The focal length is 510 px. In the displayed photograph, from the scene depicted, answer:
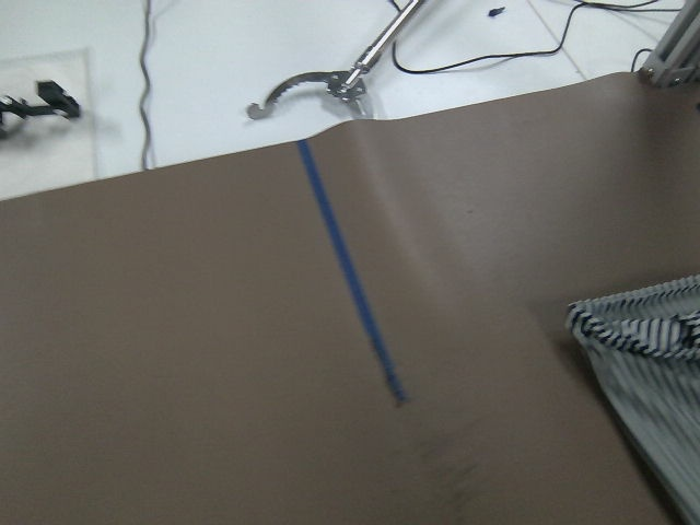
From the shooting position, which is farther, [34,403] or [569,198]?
[569,198]

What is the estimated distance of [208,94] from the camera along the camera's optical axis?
63.2cm

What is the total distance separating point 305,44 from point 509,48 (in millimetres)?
277

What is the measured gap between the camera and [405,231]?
0.429m

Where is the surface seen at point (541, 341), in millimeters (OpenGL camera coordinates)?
(146, -58, -387)

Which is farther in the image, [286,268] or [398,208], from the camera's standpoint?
[398,208]

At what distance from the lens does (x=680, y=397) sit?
1.203 feet

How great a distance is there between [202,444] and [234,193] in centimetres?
20.7

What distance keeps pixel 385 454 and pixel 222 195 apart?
0.820 feet

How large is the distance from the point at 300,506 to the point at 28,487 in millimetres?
178

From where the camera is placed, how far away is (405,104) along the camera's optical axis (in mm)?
638

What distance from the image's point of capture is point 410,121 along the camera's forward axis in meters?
0.484

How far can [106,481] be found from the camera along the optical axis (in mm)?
333

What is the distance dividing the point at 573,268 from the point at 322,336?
0.213 m

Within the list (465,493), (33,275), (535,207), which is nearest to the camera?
(465,493)

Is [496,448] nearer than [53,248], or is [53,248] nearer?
[496,448]

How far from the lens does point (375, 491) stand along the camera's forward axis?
0.335 metres

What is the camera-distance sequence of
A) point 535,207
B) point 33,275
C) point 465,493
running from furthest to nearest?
point 535,207 → point 33,275 → point 465,493

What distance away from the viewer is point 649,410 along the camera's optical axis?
1.191ft

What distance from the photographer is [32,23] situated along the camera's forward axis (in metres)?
0.677

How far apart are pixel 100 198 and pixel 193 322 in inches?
5.74

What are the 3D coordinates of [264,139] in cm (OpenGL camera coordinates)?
(-10.2, 14.8, -59.9)

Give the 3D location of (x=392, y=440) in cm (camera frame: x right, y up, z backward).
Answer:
(2.9, -12.0, -35.1)
